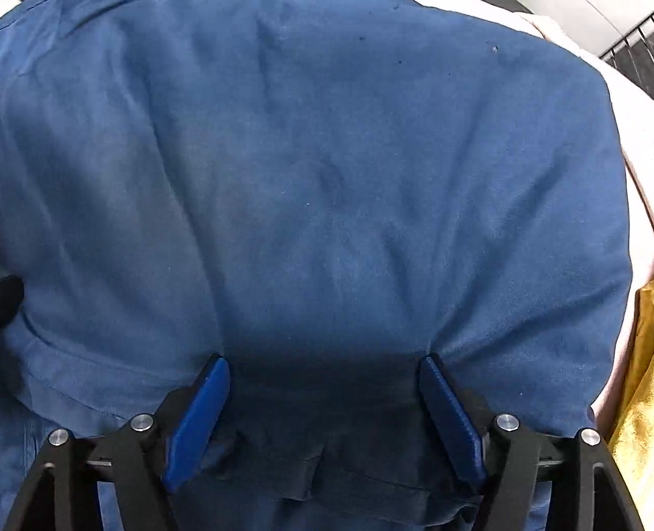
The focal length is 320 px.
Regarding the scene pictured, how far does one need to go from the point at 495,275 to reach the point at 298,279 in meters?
0.08

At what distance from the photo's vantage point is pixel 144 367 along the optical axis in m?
0.11

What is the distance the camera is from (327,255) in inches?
4.48

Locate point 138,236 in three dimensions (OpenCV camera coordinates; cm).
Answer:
(-7.5, -1.2, 11.1)

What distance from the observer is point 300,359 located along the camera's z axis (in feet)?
0.38

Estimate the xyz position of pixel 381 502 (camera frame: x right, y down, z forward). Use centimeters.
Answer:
(2.1, 8.8, 9.3)

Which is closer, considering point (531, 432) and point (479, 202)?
point (531, 432)

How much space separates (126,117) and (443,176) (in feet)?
0.45

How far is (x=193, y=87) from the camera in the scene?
0.11 meters

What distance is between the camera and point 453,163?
114 millimetres

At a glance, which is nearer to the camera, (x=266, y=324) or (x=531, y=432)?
(x=531, y=432)

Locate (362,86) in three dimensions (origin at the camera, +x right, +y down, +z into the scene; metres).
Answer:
(0.014, -0.072, 0.112)

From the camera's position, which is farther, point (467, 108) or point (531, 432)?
point (467, 108)

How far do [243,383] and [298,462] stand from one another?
0.125ft

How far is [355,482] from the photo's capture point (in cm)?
9.9

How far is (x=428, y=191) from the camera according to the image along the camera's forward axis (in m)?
0.11

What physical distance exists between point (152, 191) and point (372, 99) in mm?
95

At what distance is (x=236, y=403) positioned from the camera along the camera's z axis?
0.369 feet

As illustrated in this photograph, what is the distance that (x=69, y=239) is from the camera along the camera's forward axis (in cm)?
10.9

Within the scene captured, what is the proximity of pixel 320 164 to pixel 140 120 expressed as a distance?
83mm

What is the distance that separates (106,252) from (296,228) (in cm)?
8.2
